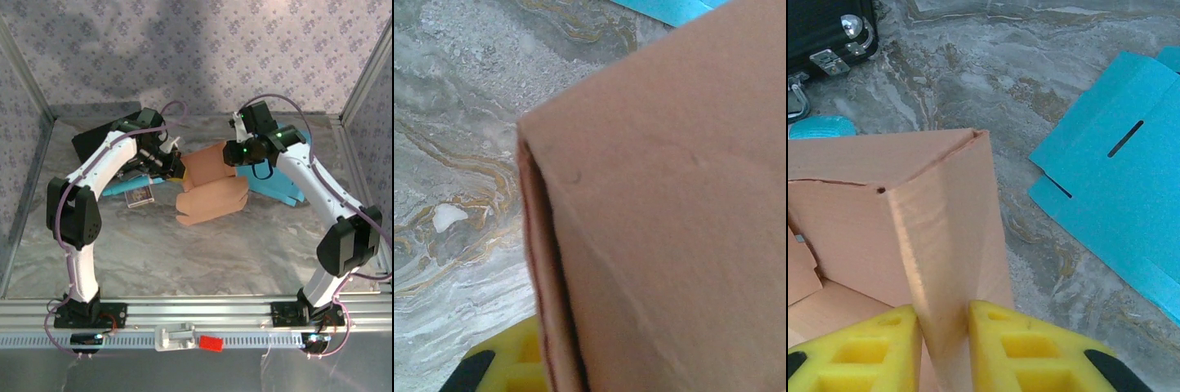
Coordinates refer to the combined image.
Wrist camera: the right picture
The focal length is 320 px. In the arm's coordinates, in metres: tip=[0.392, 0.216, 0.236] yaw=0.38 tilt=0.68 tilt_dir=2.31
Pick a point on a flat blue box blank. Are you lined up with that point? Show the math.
Flat blue box blank: at (1125, 188)
Where the gripper would land if it went straight down: (945, 317)
Gap right in the image ~ 0.102 m
Gap up in the image ~ 0.072 m
Image right, in the arm's axes = (cos(yaw), sin(yaw)) = (cos(0.38), sin(0.38)) = (0.929, 0.371)
Image up, in the arm's axes = (-sin(yaw), cos(yaw)) = (-0.371, 0.929)
Move = gap right * image right + gap up * image up = 0.102 * (0.929, 0.371) + 0.072 * (-0.371, 0.929) = (0.068, 0.105) m
Goal = tip + move = (0.392, 0.216) + (0.068, 0.105) = (0.460, 0.321) m
Distance to move = sqrt(0.068**2 + 0.105**2) = 0.125 m
Lined up (within 0.02 m)? 0.125 >= 0.02, so no
